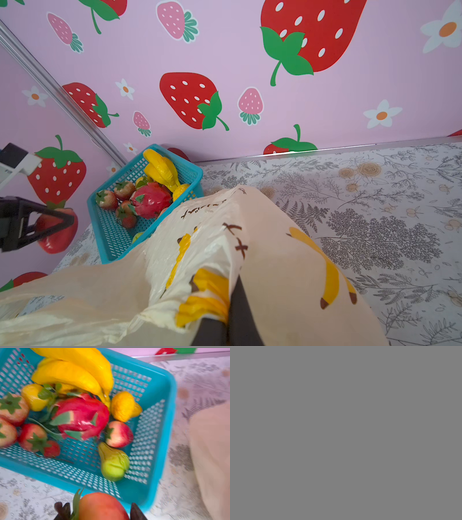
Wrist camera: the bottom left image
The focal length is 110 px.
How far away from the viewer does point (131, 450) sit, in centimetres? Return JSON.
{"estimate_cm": 29}
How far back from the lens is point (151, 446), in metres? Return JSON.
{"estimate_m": 0.23}
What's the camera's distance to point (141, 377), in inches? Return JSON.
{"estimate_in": 10}
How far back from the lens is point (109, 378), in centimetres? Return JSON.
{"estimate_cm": 23}
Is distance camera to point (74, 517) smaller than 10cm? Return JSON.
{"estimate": true}
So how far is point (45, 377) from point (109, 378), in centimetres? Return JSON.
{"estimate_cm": 13}
